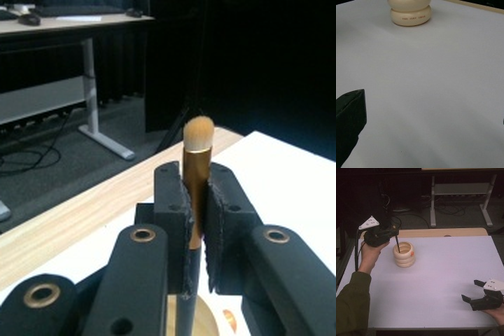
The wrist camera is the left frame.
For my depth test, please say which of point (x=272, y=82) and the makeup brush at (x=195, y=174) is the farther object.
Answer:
point (x=272, y=82)
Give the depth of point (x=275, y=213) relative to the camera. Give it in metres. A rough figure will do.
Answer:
about 0.43 metres
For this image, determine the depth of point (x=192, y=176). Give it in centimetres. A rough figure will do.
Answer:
about 9 centimetres
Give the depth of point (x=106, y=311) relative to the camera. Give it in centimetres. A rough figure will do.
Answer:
about 5 centimetres
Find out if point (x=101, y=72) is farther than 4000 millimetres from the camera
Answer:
no
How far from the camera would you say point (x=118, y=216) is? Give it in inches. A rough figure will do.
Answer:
about 17 inches
